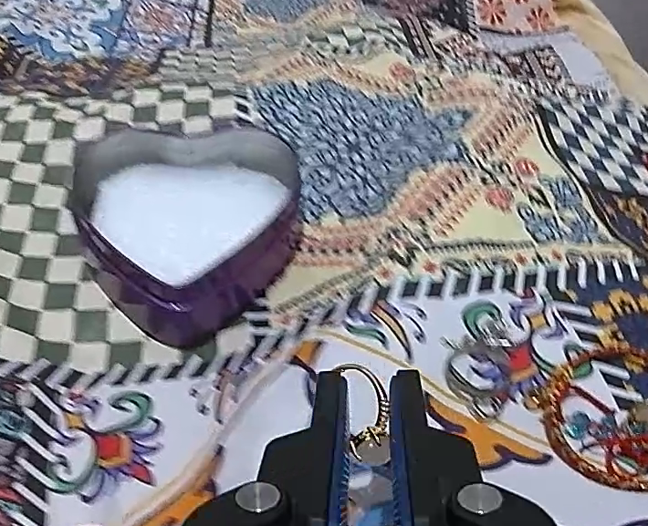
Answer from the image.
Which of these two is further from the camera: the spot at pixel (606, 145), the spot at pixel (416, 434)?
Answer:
The spot at pixel (606, 145)
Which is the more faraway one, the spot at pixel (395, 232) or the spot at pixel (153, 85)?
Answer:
The spot at pixel (153, 85)
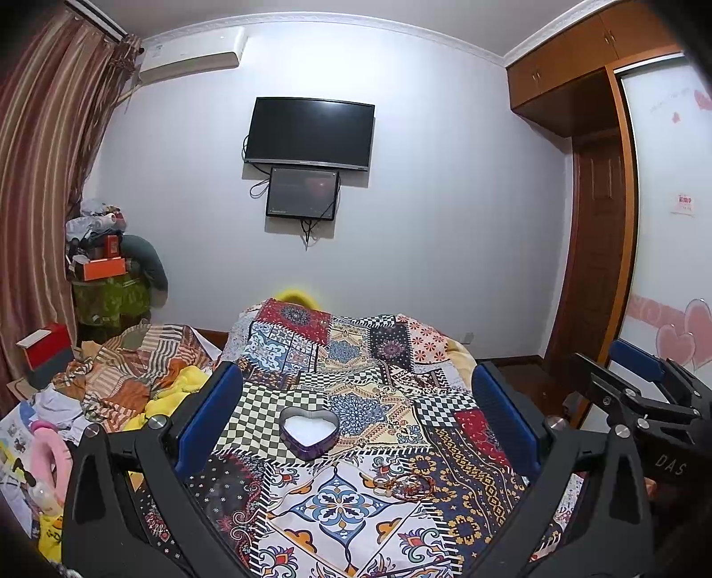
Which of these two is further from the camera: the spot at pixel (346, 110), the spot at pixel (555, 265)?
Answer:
The spot at pixel (555, 265)
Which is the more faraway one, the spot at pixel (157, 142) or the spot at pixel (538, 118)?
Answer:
The spot at pixel (538, 118)
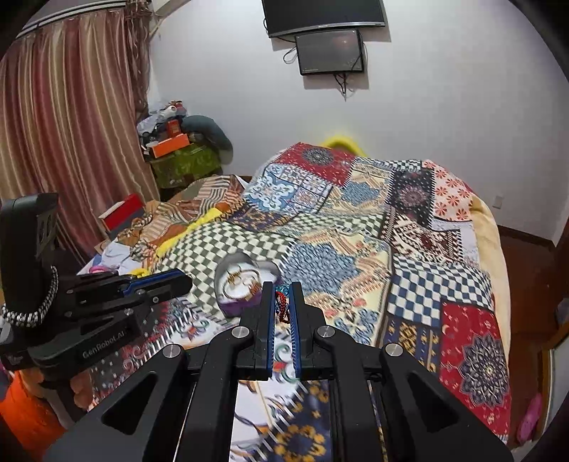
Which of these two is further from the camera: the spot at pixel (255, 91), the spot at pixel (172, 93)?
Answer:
The spot at pixel (172, 93)
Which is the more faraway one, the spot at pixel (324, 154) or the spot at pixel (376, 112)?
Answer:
The spot at pixel (376, 112)
